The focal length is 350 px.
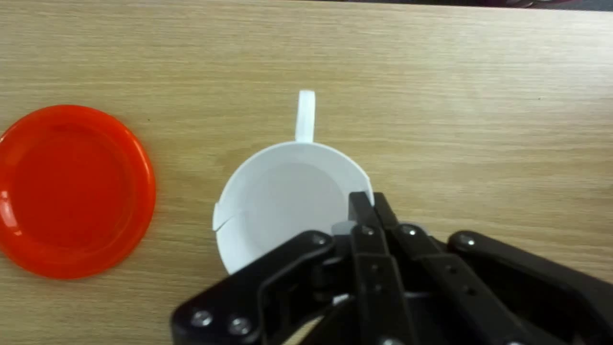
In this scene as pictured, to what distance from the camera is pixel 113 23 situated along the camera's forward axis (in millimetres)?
290

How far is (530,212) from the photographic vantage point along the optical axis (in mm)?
284

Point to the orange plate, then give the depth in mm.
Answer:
(72,191), 280 mm

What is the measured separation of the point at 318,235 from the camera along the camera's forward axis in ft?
0.396

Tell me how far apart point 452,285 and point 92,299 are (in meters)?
0.292

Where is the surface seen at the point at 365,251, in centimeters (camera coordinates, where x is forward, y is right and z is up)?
(11.0, 1.8, -2.4)

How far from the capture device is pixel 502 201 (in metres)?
0.284

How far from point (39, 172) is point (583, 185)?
1.428ft

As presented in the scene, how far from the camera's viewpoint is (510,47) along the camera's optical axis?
0.286 metres

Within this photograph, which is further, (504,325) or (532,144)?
(532,144)

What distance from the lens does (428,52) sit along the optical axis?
28.7 cm

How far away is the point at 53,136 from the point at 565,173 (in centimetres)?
41.1

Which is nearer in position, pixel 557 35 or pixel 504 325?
pixel 504 325

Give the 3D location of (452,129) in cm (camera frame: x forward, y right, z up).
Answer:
(28.6, 11.9, 3.6)

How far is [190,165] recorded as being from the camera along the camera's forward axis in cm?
28.6

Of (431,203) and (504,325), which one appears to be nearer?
(504,325)

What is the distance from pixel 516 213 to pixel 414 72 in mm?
141

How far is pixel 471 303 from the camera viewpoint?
8.3 centimetres
